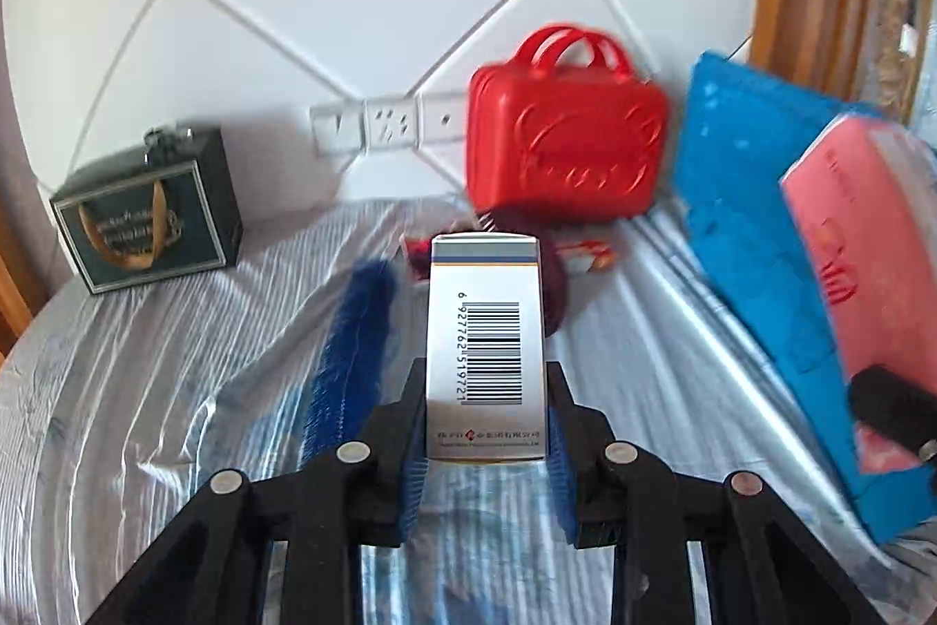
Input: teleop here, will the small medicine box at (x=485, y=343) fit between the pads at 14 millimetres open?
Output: No
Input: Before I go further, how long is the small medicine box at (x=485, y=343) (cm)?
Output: 5.9 centimetres
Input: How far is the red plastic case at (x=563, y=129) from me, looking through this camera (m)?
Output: 0.527 metres
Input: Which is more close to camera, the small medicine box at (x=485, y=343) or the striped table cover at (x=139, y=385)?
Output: The small medicine box
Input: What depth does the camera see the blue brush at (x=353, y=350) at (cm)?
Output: 40.2 centimetres
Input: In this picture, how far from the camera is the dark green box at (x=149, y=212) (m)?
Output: 0.429 metres
